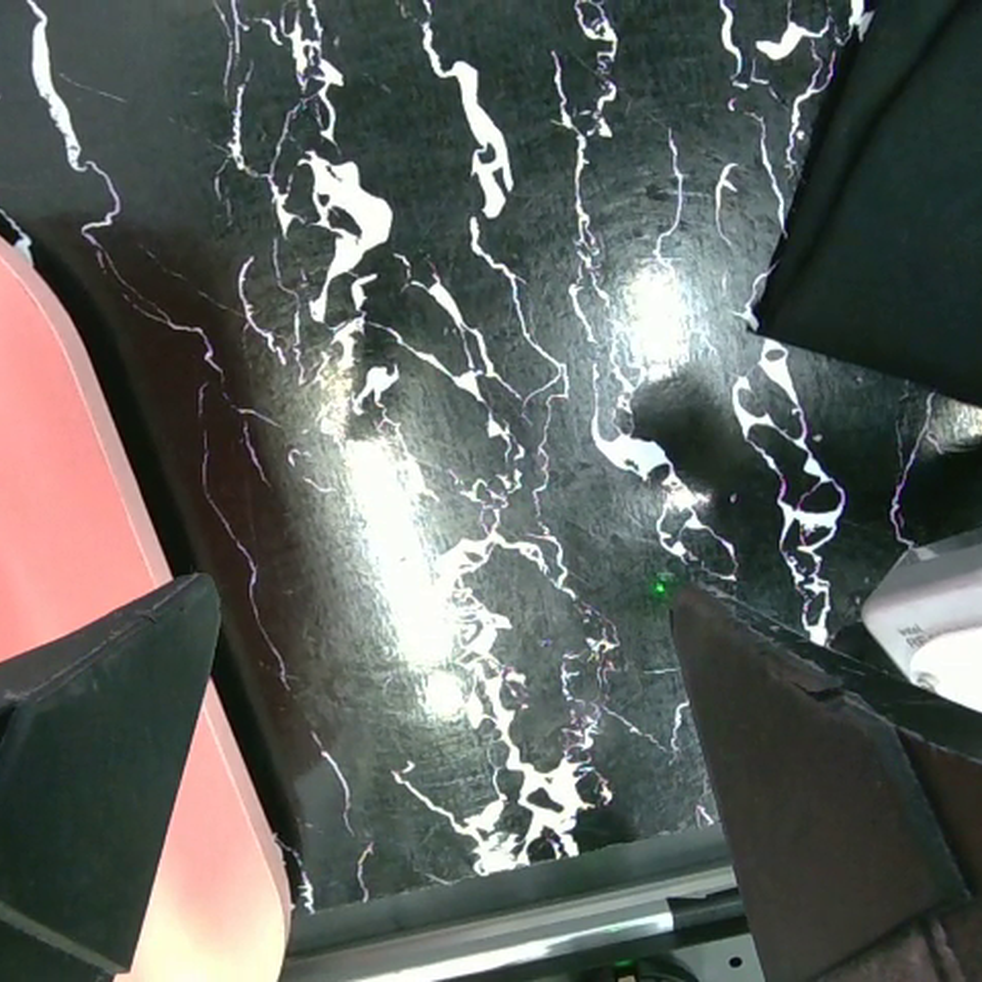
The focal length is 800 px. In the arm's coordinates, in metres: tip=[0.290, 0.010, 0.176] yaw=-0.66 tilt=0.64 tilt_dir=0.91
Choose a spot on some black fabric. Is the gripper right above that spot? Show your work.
Black fabric: at (940, 260)
Going straight down, the gripper lands at: (448, 450)
Gap right in the picture: about 0.175 m
Gap up in the picture: about 0.073 m
Picture right, in the arm's axes = (cos(yaw), sin(yaw)) = (cos(-0.66), sin(-0.66)) = (0.790, -0.613)
Picture up, in the arm's axes = (-sin(yaw), cos(yaw)) = (0.613, 0.790)
Move = gap right * picture right + gap up * picture up = 0.175 * (0.790, -0.613) + 0.073 * (0.613, 0.790) = (0.183, -0.050) m
New position = tip + move = (0.290, 0.010) + (0.183, -0.050) = (0.473, -0.040) m
Distance to move = sqrt(0.183^2 + (-0.050)^2) = 0.190 m
Lined up (within 0.02 m)? 0.190 >= 0.02, so no
